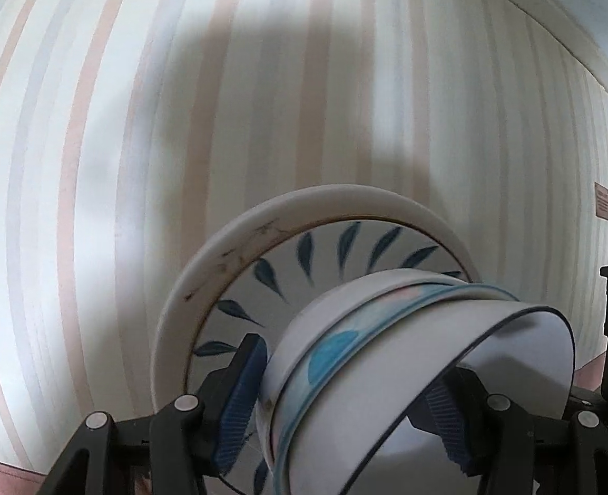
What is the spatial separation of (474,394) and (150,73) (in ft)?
0.65

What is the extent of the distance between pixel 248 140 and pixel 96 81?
0.318 feet

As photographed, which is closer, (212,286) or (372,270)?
(212,286)

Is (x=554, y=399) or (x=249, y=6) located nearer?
(x=554, y=399)

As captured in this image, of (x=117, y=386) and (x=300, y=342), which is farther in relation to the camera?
(x=117, y=386)

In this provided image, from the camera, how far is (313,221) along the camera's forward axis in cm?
13.4

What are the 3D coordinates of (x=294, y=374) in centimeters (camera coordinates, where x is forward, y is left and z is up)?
(8.4, 0.3, -3.5)

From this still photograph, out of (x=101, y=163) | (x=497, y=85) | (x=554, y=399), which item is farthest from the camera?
(x=497, y=85)

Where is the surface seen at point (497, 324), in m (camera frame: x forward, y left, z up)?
(0.061, -0.042, -0.017)

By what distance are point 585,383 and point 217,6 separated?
24.86 inches

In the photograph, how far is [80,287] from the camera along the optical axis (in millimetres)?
137

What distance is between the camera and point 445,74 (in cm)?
20.0

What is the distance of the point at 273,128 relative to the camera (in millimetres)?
165

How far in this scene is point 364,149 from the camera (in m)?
0.18

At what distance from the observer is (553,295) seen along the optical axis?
262 mm

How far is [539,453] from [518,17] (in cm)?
40.7

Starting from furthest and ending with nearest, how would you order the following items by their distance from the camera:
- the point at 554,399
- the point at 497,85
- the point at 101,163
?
the point at 497,85 → the point at 101,163 → the point at 554,399

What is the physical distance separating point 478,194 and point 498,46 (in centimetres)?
16.2

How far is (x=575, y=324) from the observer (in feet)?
0.94

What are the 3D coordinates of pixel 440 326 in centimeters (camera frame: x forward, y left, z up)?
(6.8, -3.1, -1.8)

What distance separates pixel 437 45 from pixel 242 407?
26.1cm

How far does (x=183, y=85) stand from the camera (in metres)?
0.15

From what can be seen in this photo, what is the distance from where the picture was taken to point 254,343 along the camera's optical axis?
0.10 m
